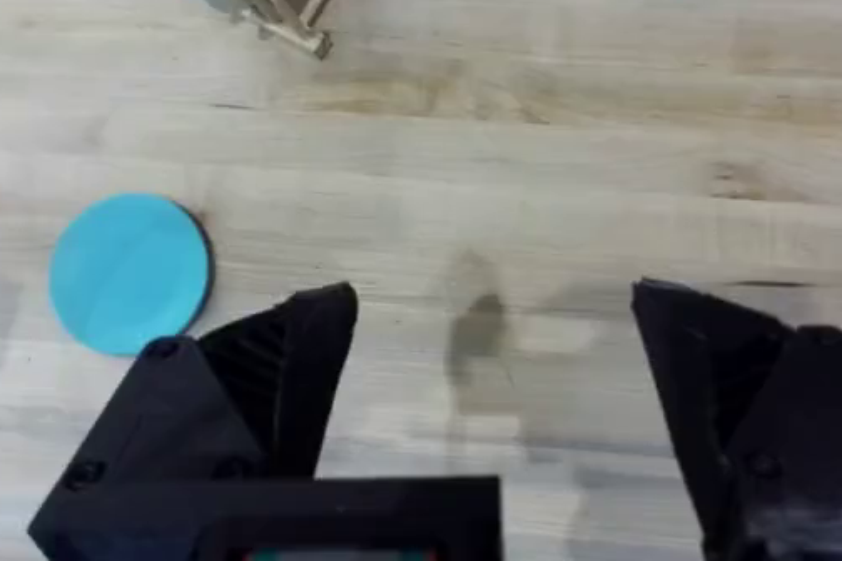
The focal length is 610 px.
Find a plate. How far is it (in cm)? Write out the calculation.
Location: (129, 272)
Opposite edges: (54, 308), (206, 234)
Apparent span = √((206 − 54)² + (308 − 234)²) = 169 px
Real span ≈ 12.0 cm
Distance = focal length × real span ÷ apparent span = 610 × 12.0 ÷ 169 = 43.3 cm
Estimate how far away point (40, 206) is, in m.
0.450
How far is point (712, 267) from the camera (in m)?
0.423
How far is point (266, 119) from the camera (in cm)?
45.1
